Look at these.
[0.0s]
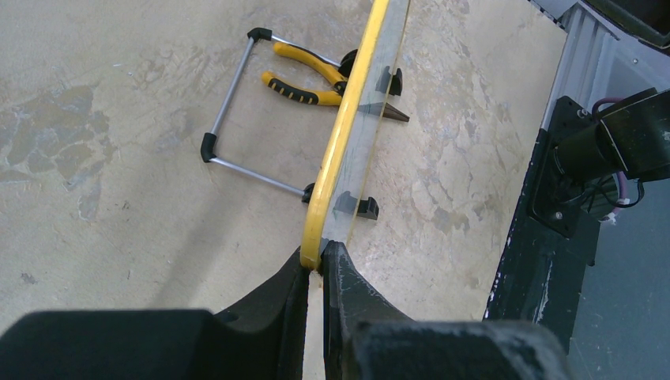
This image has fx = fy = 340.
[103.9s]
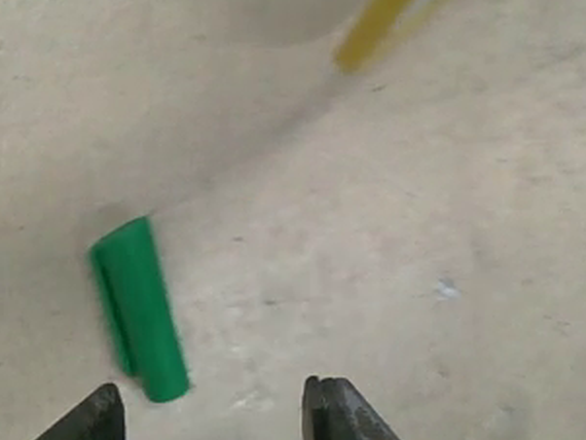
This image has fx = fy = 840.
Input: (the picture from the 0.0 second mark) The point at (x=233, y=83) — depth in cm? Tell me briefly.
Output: 33.0 cm.
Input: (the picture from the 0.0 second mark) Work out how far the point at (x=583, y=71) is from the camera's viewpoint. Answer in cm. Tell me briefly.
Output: I'd estimate 51.4 cm.
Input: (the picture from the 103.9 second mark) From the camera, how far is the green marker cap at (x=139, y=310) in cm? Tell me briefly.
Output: Estimated at 18.6 cm.
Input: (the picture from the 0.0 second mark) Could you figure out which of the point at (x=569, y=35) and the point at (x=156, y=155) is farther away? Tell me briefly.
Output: The point at (x=569, y=35) is the more distant one.
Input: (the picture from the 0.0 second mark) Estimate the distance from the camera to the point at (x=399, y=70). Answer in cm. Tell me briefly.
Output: Depth: 39.4 cm.
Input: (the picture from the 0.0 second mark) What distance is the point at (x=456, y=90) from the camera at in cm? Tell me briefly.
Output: Approximately 42.4 cm.
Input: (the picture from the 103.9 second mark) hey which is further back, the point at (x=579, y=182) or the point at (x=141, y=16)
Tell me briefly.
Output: That would be the point at (x=579, y=182).
